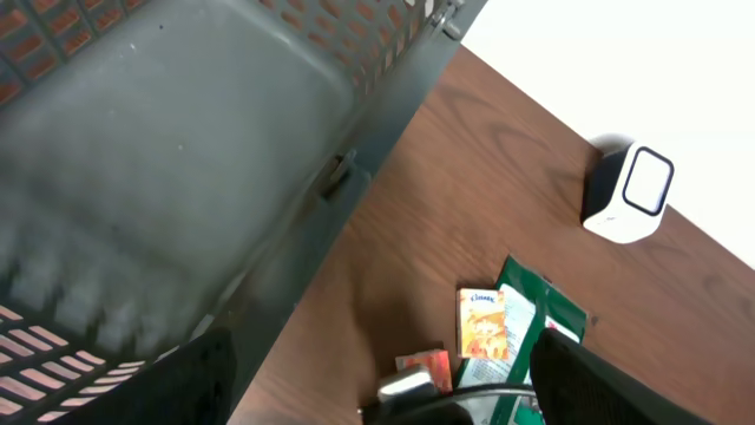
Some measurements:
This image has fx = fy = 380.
**Question:** How far are the tips of the gripper jaws from the package @ (480,326)? Tell me briefly.
**Answer:** Roughly 35.3 cm.

**Question:** What's the approach-axis offset to the basket @ (184,104) from the fingertips? Tell me briefly.
**Answer:** 31.9 cm or so.

**Question:** Before grasping the basket @ (184,104), does the gripper need to go left?
**Answer:** Yes.

**Question:** What is the up/down distance the TCP must travel in the tool frame to align with the basket @ (184,104)? Answer in a sentence.
**Answer:** Move 0.2 cm up.

